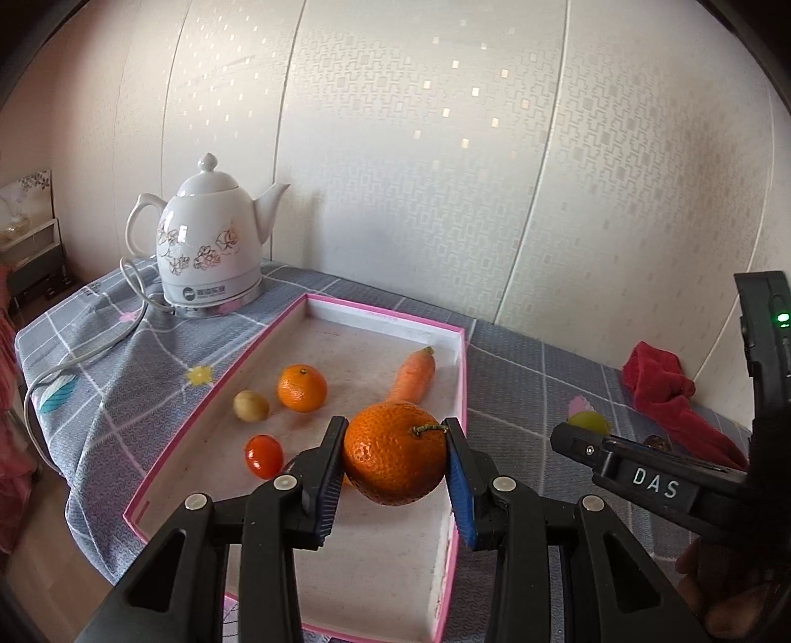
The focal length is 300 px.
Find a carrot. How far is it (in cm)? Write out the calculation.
Location: (413, 379)
Endpoints: (398, 369), (431, 384)
Size in the image = sqrt((431 - 398)^2 + (384 - 369)^2) = 36 px
True size ≈ 3.1 cm
Depth = focal length * true size / size in the image = 300 * 3.1 / 36 = 25.8 cm
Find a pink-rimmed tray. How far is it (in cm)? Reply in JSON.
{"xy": [462, 376], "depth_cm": 26.1}
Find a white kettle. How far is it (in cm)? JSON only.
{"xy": [208, 248], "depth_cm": 28.4}
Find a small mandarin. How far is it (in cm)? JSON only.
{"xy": [302, 387], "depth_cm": 22.3}
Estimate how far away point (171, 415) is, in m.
0.20
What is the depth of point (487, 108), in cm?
27.7
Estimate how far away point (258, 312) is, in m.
0.35
